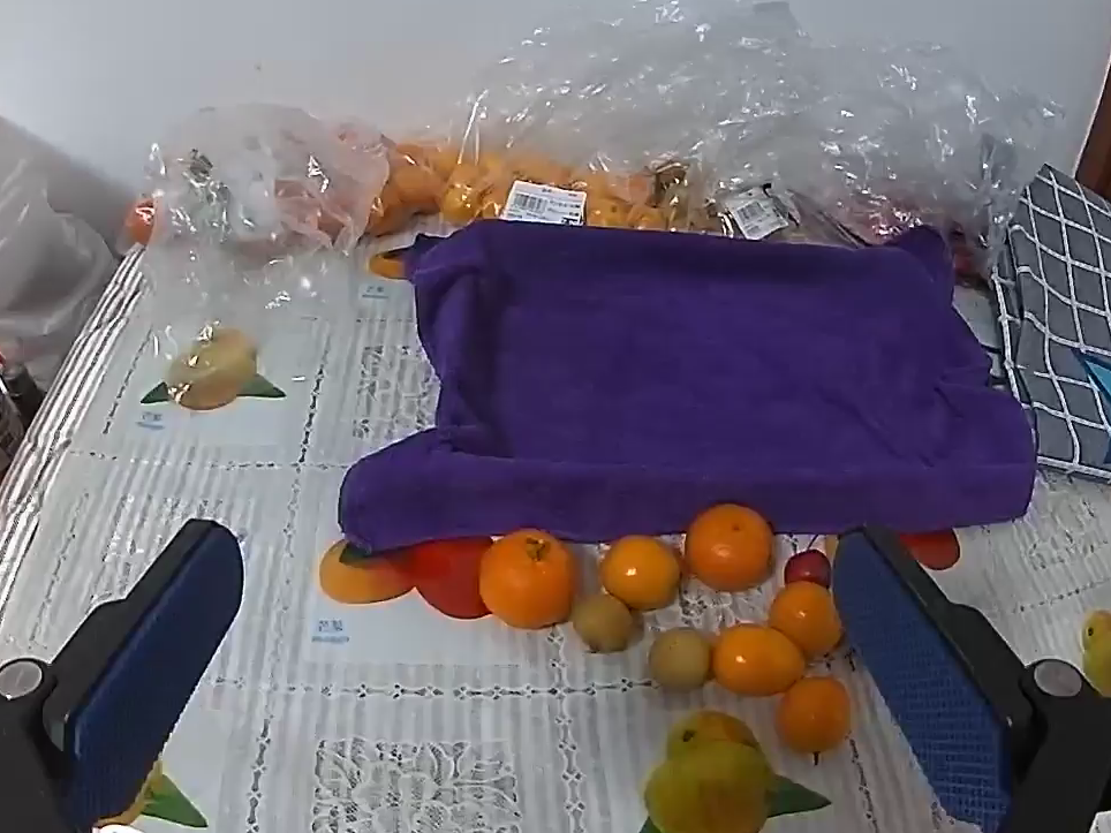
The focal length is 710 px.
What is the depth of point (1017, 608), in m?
0.292
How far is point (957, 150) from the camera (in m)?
0.454
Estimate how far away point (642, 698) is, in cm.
26.5
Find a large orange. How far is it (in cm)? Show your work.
Location: (527, 573)
Opposite edges: (478, 579), (575, 579)
Apparent span = 575 − 478 = 97 px
Actual span ≈ 4.0 cm
Depth = focal length × actual span ÷ apparent span = 710 × 4.0 ÷ 97 = 29.3 cm
